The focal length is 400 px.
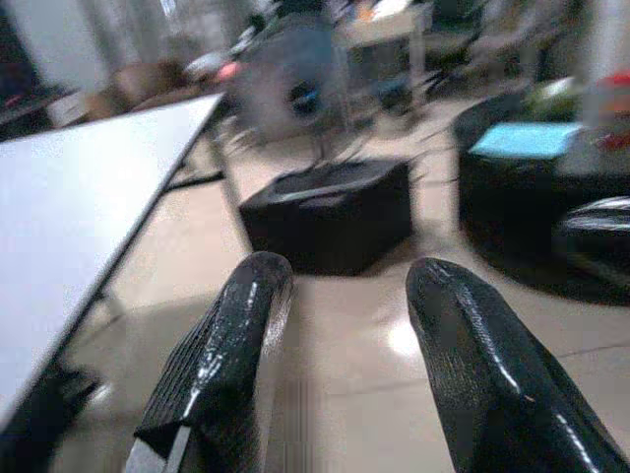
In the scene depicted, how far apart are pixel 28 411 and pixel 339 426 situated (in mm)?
744

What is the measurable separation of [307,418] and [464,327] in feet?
3.109

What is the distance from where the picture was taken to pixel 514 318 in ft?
0.230

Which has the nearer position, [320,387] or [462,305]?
[462,305]

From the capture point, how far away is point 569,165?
89.4 cm

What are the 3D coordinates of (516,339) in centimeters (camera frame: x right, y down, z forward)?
(3.2, 1.7, 6.5)

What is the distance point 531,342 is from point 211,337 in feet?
0.173

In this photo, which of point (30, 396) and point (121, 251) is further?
point (121, 251)

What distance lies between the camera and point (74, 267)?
0.388 m

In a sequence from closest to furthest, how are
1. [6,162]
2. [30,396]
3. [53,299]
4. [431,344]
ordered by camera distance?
[431,344] → [30,396] → [53,299] → [6,162]

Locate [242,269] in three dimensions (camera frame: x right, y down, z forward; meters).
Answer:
(-0.016, 0.007, 0.084)

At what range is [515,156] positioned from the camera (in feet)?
3.183

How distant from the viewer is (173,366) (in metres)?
0.064

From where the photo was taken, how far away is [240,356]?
0.063m

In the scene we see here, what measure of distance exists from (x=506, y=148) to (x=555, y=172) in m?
0.159

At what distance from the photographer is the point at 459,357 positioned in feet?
0.240

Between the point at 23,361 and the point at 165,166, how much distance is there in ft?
1.278

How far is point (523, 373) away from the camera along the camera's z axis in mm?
60

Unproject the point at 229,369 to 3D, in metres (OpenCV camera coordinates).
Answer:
(-0.013, 0.020, 0.061)

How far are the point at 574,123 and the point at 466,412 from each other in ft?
4.017

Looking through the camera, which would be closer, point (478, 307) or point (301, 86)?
point (478, 307)

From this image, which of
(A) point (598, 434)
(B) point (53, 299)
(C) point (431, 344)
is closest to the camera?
(A) point (598, 434)

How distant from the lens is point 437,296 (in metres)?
0.084
